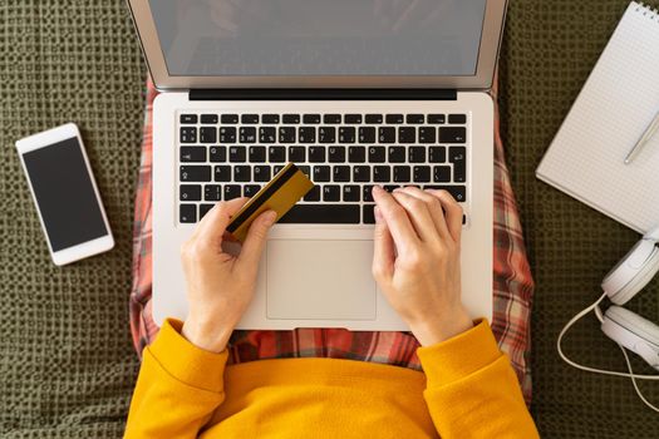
For my lab report, what is the width of the white smartphone seen at (65, 195)?
6.9 centimeters
whats closer to the camera the laptop keyboard or the white smartphone seen at (65, 195)
The laptop keyboard
Measure the laptop hinge for me, longest side.
24.5 centimeters
